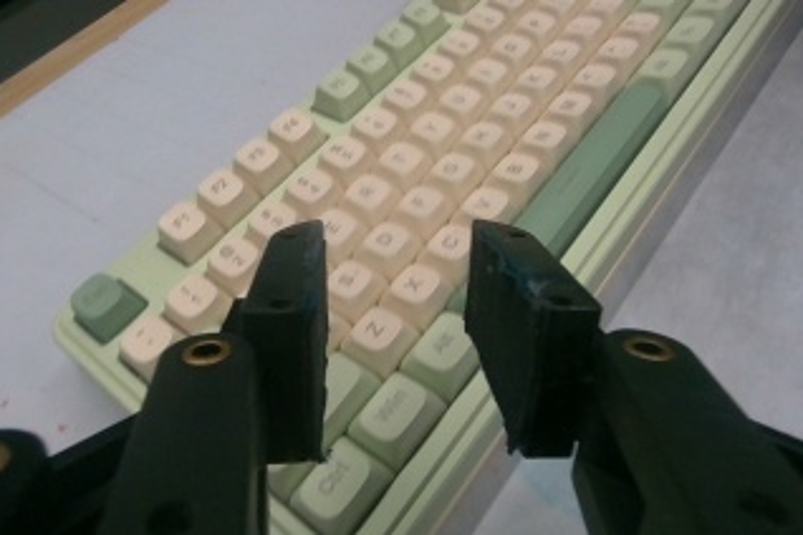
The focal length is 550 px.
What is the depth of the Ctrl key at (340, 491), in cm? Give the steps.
Real span ≈ 2.2 cm
Edges: (313, 528), (367, 455)
Span in the image = sqrt((367 - 313)^2 + (528 - 455)^2) = 91 px
Distance from the camera = focal length * real span / span in the image = 550 * 2.2 / 91 = 13.3 cm
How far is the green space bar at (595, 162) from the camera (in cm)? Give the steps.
Real span ≈ 1.7 cm
Edges: (576, 148), (617, 179)
Span in the image = sqrt((617 - 576)^2 + (179 - 148)^2) = 51 px
Distance from the camera = focal length * real span / span in the image = 550 * 1.7 / 51 = 18.3 cm
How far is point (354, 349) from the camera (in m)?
0.157
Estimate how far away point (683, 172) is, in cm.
20.5
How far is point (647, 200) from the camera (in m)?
0.184
